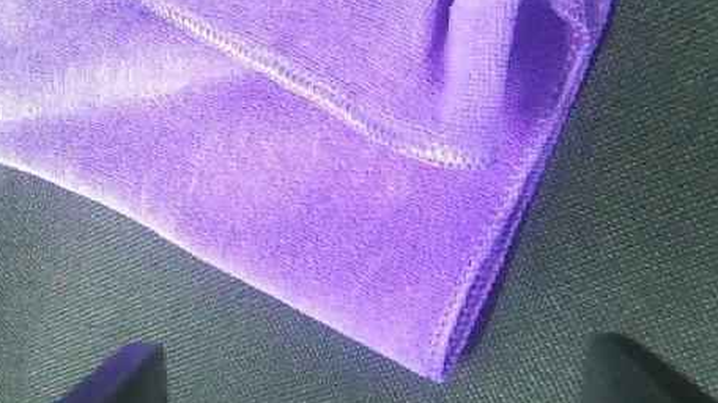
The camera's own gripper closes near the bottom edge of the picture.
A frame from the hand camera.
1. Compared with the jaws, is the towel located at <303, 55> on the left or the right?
left
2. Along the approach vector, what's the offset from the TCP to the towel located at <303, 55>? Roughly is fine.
around 12 cm
